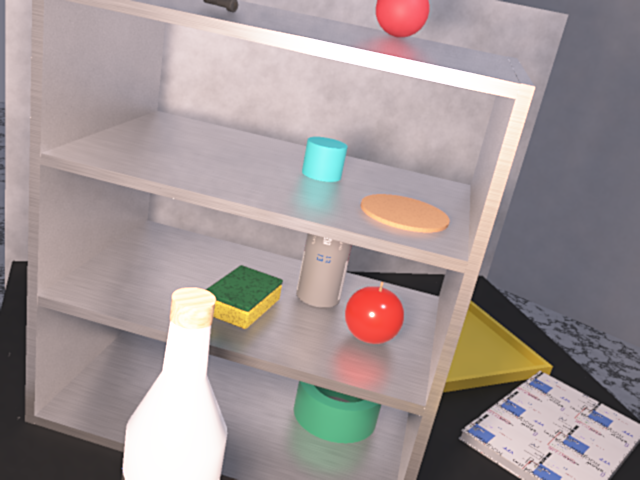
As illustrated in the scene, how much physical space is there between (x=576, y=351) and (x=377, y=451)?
2080 millimetres

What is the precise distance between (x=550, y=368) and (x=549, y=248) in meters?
1.97

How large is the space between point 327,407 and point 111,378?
0.28 meters

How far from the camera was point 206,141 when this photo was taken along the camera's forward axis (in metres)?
0.77

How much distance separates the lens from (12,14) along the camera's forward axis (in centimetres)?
93.8

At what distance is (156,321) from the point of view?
685mm

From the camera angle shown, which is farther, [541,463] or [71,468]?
[541,463]

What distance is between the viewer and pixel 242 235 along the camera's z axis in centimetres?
118.8

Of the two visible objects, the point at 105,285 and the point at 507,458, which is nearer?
the point at 105,285

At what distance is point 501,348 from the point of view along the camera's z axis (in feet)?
3.63

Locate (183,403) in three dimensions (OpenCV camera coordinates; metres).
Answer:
(-0.098, 0.117, 0.477)

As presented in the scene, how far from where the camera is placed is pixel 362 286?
0.85 meters

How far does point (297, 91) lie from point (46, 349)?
58.5 cm

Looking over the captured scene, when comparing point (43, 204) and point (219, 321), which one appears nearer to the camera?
point (43, 204)

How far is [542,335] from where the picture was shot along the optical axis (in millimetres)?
1185

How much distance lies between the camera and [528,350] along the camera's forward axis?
3.569 feet

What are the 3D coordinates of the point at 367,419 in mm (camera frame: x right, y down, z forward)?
(57, 215, 800)

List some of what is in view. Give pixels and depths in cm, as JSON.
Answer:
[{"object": "sponge", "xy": [244, 295], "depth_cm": 71.4}, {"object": "coaster", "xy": [405, 213], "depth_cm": 65.1}]
